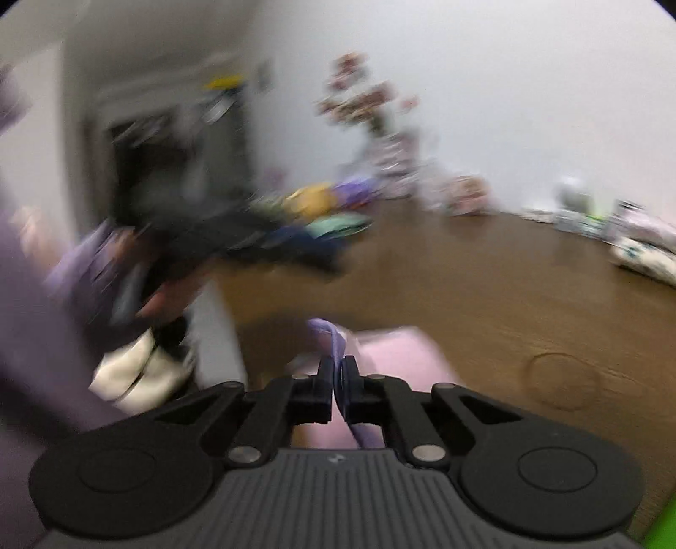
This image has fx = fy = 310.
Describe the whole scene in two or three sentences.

A black two-fingered gripper is in front of a brown tabletop, with pink and purple fabric at its fingertips. Assorted items, including a vase of flowers, sit along the far side of the table near a pale wall. On the left, a blurry person in purple clothing is near another dark device.

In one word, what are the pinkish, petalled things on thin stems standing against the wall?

Flowers

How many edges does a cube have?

Twelve edges

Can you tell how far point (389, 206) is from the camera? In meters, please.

Looks like 0.887 meters.

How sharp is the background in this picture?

Quite blurry

